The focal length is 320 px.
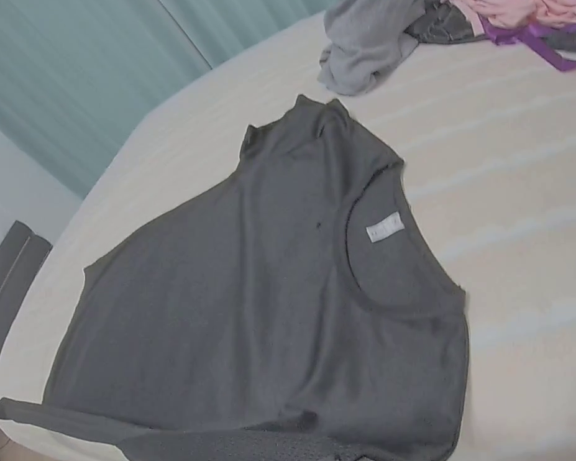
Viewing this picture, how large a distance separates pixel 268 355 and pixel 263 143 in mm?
350

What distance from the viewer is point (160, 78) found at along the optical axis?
1.849m

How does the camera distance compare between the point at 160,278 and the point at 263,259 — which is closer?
the point at 263,259

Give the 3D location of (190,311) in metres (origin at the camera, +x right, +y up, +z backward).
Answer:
(-0.108, -0.085, -0.340)

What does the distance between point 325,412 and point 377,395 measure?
3.8 cm

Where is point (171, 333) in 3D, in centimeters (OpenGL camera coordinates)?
(-13.1, -10.8, -33.6)

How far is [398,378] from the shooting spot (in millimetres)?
182

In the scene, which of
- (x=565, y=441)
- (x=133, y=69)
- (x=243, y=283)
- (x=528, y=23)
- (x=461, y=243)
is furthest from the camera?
(x=133, y=69)

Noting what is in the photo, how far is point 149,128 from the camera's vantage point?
4.366 feet

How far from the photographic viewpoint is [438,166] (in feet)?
0.964

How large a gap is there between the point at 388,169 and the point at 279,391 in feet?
0.776

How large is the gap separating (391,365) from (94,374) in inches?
15.93

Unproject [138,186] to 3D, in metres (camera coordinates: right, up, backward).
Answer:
(-0.374, 0.118, -0.797)

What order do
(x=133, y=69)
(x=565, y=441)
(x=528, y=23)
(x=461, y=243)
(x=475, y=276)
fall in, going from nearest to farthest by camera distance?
1. (x=565, y=441)
2. (x=475, y=276)
3. (x=461, y=243)
4. (x=528, y=23)
5. (x=133, y=69)

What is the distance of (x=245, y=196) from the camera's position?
16.98 inches

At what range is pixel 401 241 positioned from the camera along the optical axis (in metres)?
0.257

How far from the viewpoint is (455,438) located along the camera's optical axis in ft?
0.479

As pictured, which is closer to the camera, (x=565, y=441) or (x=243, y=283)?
(x=565, y=441)

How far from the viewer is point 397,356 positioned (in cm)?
19.1

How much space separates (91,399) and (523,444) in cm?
47.2

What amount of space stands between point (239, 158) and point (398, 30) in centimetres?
33.8

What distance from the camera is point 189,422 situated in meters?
0.252

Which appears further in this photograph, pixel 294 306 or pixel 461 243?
pixel 294 306
